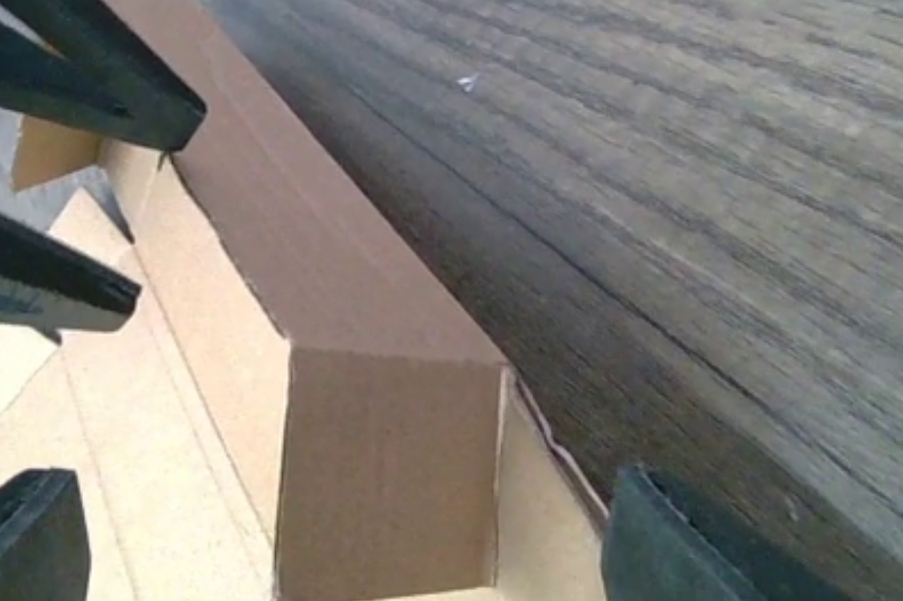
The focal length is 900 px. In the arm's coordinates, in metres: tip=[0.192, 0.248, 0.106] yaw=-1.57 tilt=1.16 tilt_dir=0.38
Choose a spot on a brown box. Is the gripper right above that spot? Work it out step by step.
Brown box: at (348, 378)
Where the gripper would land: (603, 595)
Error right in the picture ≈ -0.020 m
Error up in the picture ≈ 0.029 m
Picture right, in the arm's axes = (cos(yaw), sin(yaw)) = (cos(-1.57), sin(-1.57)) = (0.001, -1.000)
Picture up, in the arm's axes = (-sin(yaw), cos(yaw)) = (1.000, 0.001)
Move = error right × picture right + error up × picture up = -0.020 × (0.001, -1.000) + 0.029 × (1.000, 0.001) = (0.029, 0.020) m
Target = tip + move = (0.192, 0.248) + (0.029, 0.020) = (0.221, 0.268) m
Distance to move = √(0.029² + 0.020²) = 0.035 m
Lined up (within 0.02 m)? 0.035 ≥ 0.02, so no
